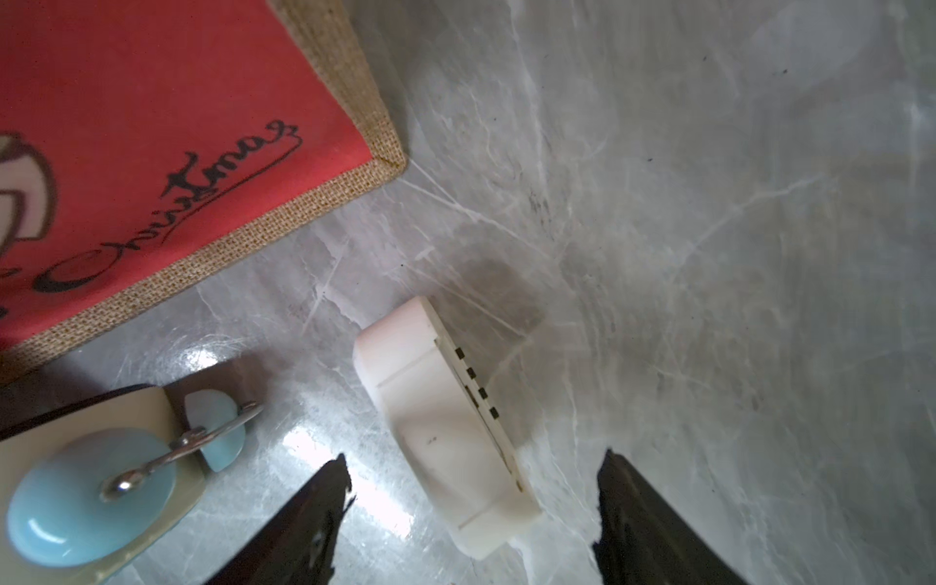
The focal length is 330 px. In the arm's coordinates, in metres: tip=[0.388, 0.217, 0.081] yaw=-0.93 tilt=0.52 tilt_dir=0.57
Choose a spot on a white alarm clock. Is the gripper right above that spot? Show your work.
White alarm clock: at (440, 425)
Spot straight below the gripper: (465, 453)
Gap right in the picture ≈ -0.009 m
Gap up in the picture ≈ 0.009 m
Picture right, in the arm's axes = (cos(yaw), sin(yaw)) = (cos(-0.93), sin(-0.93)) = (0.598, -0.802)
Picture up, in the arm's axes = (-sin(yaw), cos(yaw)) = (0.802, 0.598)
Move = gap right × picture right + gap up × picture up = -0.009 × (0.598, -0.802) + 0.009 × (0.802, 0.598) = (0.002, 0.013) m
Goal = tip + move = (0.388, 0.217) + (0.002, 0.013) = (0.390, 0.230) m
Length of the move = √(0.002² + 0.013²) = 0.013 m
Lined up (within 0.02 m)? 0.013 < 0.02, so yes
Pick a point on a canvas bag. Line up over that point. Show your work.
Canvas bag: at (177, 126)
Spot straight below the gripper: (465, 453)
Gap right in the picture ≈ -0.081 m
Gap up in the picture ≈ 0.092 m
Picture right, in the arm's axes = (cos(yaw), sin(yaw)) = (cos(-0.93), sin(-0.93)) = (0.598, -0.802)
Picture up, in the arm's axes = (-sin(yaw), cos(yaw)) = (0.802, 0.598)
Move = gap right × picture right + gap up × picture up = -0.081 × (0.598, -0.802) + 0.092 × (0.802, 0.598) = (0.025, 0.120) m
Goal = tip + move = (0.388, 0.217) + (0.025, 0.120) = (0.413, 0.337) m
Length of the move = √(0.025² + 0.120²) = 0.123 m
Lined up already (within 0.02 m)? 0.123 ≥ 0.02, so no
